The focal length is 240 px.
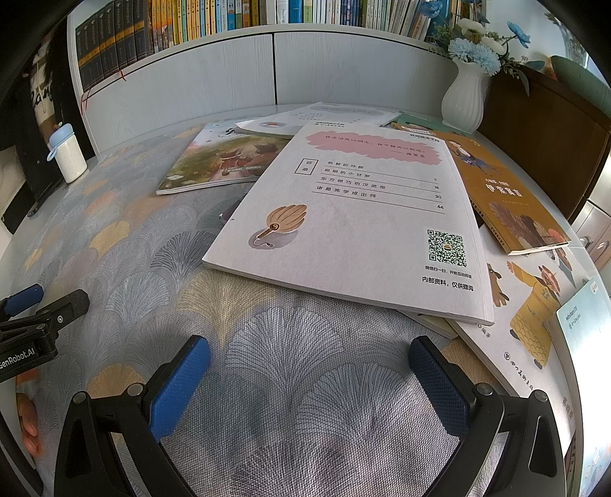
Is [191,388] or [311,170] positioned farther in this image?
[311,170]

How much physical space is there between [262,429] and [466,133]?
53.5 cm

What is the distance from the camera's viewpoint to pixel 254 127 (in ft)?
0.847

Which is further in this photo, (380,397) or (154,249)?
(154,249)

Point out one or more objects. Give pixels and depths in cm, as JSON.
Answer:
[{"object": "fan-patterned tablecloth", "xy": [290, 344], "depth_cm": 10.6}]

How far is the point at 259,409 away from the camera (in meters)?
0.088

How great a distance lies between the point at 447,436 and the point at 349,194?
0.504 feet

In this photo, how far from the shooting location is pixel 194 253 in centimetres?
13.8

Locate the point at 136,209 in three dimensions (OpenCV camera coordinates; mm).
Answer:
(-160, -54, 171)

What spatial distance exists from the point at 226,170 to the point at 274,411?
0.631ft

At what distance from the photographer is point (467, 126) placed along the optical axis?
325mm

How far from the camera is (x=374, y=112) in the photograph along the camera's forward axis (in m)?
0.295

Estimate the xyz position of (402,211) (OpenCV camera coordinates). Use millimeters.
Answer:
(61, -35, 138)

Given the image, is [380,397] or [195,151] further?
[195,151]

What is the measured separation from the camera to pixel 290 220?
5.47 inches

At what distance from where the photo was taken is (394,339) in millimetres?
106

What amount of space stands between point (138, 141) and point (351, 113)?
41.2cm

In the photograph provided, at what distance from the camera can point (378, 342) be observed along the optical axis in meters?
0.106
